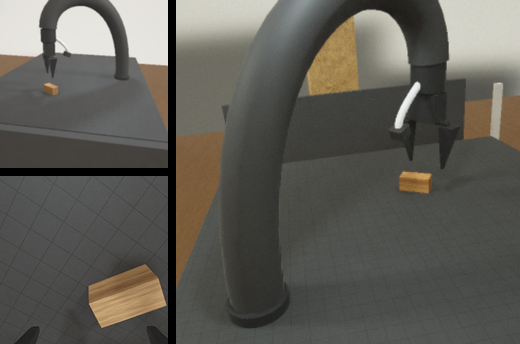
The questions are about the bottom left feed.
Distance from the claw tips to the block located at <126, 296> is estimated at 49 millimeters.
